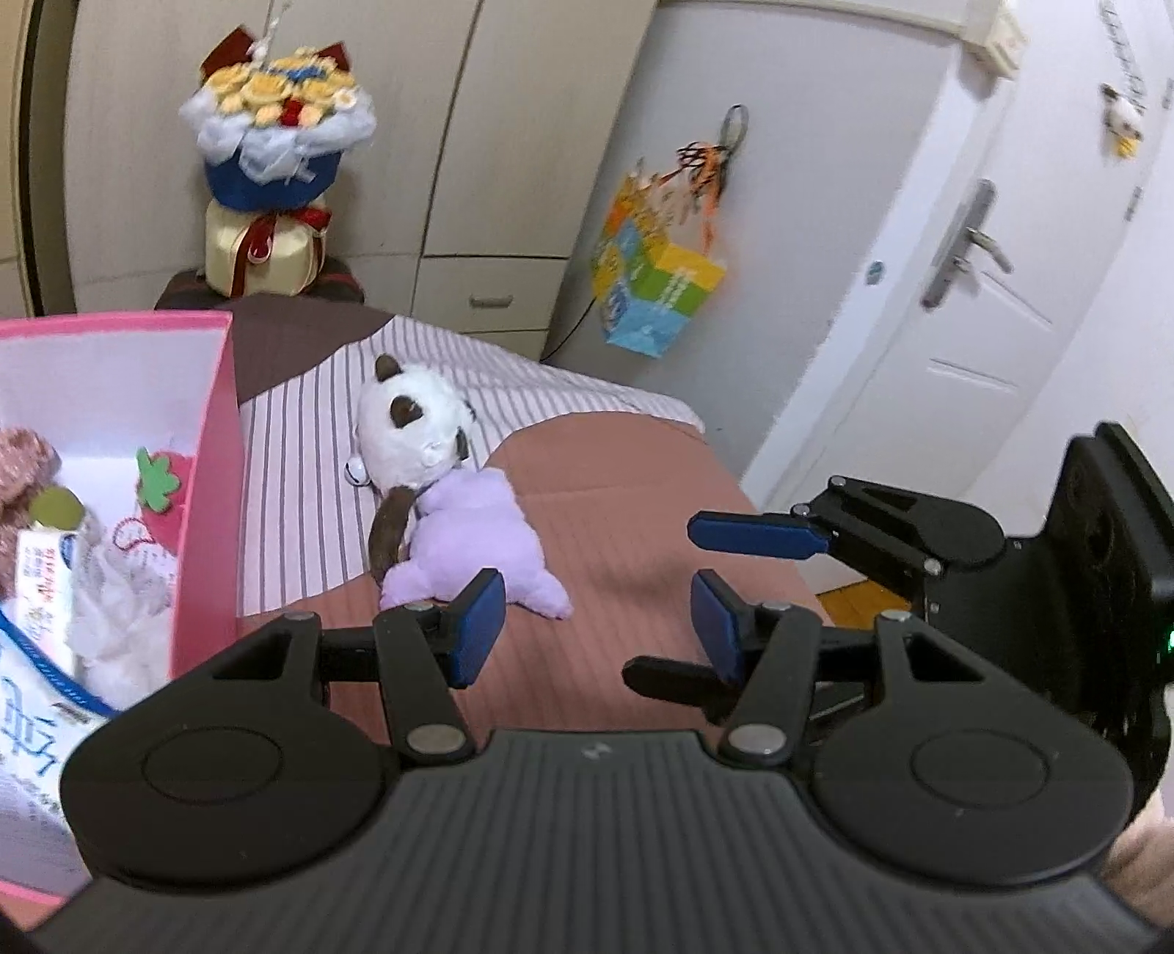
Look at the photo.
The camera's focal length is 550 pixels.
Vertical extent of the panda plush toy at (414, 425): 8 cm
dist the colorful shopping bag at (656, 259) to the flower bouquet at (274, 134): 54 cm
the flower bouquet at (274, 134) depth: 48 cm
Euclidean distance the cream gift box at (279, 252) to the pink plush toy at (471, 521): 59 cm
